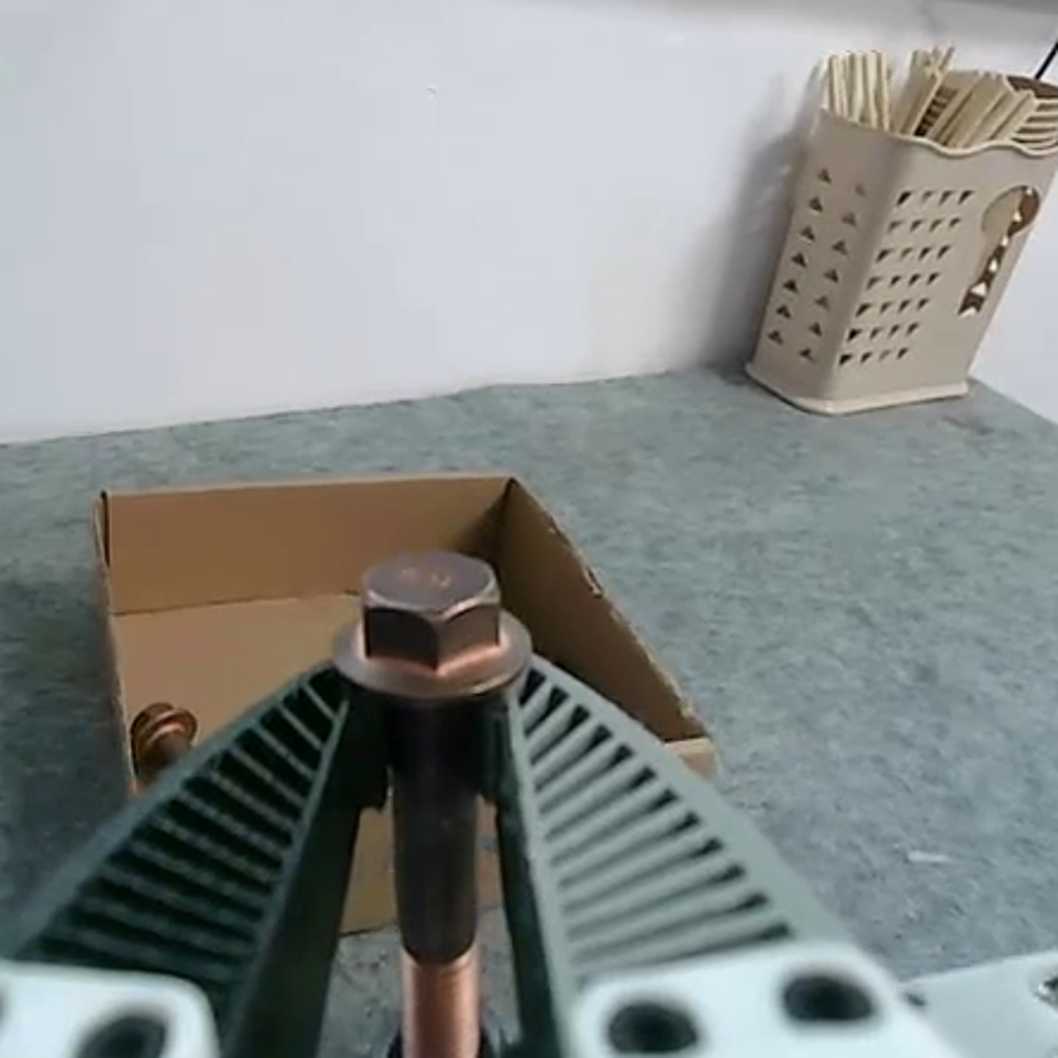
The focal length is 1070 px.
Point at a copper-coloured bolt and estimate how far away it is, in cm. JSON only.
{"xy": [430, 613], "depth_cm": 11.7}
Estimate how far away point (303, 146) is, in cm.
47.9
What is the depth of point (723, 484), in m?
0.538
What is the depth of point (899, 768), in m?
0.376
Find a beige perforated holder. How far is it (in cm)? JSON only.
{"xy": [901, 249], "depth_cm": 58.1}
